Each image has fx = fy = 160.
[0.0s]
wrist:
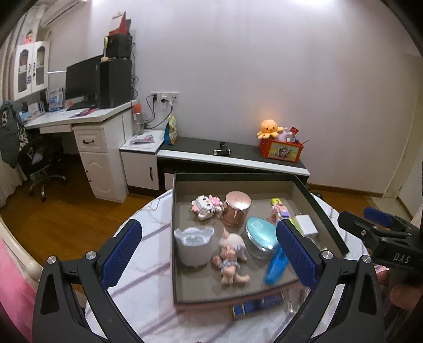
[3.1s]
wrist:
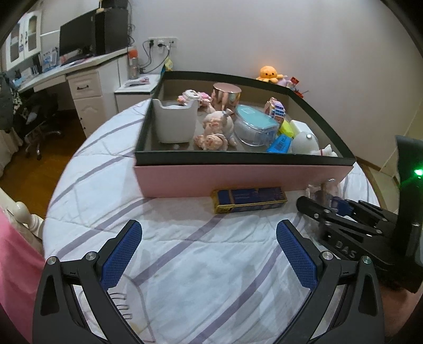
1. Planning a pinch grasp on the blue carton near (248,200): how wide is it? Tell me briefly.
Looks like 2.3 centimeters.
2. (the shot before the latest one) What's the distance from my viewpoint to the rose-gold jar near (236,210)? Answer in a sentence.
The camera is 25.5 centimeters from the rose-gold jar near (236,210).
